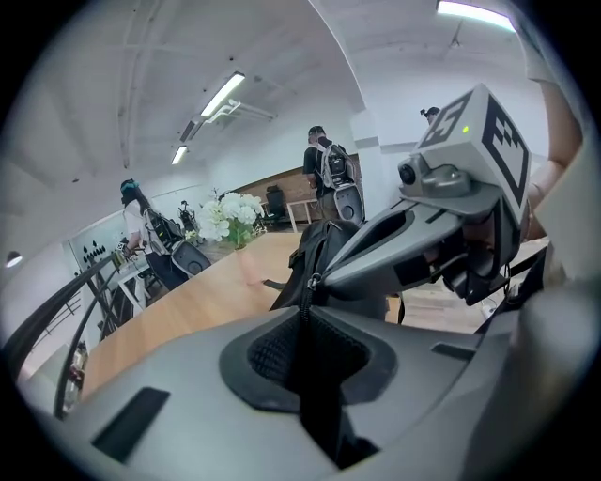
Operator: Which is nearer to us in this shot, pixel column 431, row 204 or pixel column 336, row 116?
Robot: pixel column 431, row 204
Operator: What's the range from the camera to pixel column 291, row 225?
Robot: 3.54 m
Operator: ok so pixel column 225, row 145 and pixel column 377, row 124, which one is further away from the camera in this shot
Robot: pixel column 225, row 145
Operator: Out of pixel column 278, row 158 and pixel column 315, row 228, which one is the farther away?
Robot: pixel column 278, row 158
